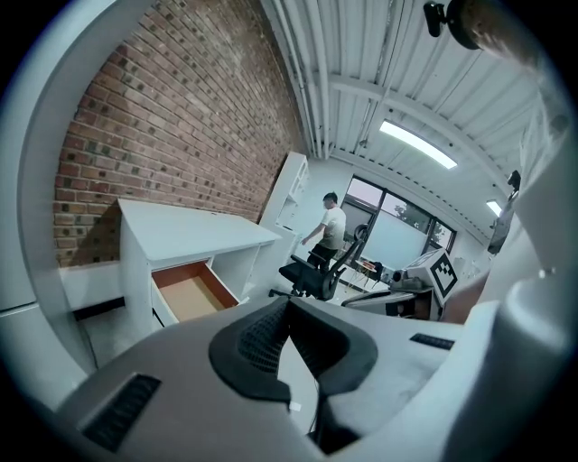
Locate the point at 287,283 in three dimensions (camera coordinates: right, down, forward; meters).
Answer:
(0.000, 0.828, 2.093)

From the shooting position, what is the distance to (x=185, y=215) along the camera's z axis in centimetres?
77.0

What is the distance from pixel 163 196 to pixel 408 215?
15.285 ft

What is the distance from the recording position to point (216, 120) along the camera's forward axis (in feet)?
2.586

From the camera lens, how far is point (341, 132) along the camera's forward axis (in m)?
2.307

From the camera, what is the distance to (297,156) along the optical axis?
6.602 feet

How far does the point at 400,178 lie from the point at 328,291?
3387 mm

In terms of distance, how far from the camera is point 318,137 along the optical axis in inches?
89.79

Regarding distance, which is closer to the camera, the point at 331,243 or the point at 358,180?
the point at 331,243

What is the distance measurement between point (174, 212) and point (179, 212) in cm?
4.7

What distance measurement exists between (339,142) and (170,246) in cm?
353.1

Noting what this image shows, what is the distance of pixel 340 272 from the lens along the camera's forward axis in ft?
4.240

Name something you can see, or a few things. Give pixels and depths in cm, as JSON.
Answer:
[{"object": "drawer", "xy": [191, 294], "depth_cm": 53.4}]

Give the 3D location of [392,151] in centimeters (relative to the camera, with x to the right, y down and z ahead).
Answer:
(205.5, -159.2, 205.5)

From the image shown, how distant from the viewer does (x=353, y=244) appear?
1093mm

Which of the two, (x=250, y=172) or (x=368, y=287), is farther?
(x=368, y=287)

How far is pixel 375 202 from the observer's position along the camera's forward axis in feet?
10.305

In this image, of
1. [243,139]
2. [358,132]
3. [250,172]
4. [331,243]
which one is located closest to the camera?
[243,139]
